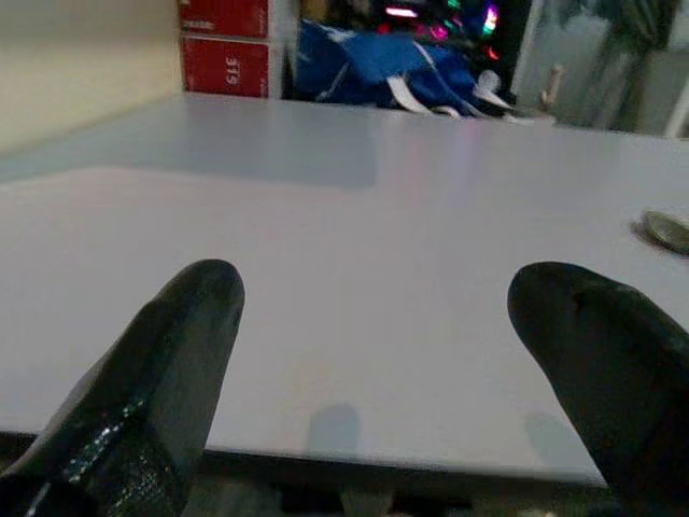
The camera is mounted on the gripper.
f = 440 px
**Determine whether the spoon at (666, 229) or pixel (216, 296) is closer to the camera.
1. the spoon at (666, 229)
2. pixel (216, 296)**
2.

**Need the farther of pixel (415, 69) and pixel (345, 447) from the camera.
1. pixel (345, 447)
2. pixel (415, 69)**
2.

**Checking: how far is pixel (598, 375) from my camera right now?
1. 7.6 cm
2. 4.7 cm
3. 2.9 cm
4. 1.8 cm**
1.

